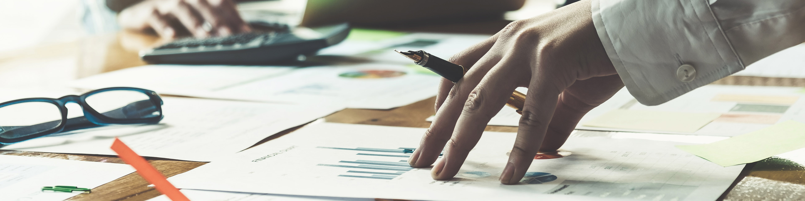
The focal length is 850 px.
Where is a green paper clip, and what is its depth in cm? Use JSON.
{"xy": [65, 189], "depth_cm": 53.7}
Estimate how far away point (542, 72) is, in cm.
54.5
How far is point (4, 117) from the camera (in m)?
0.669
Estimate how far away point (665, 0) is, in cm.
54.6
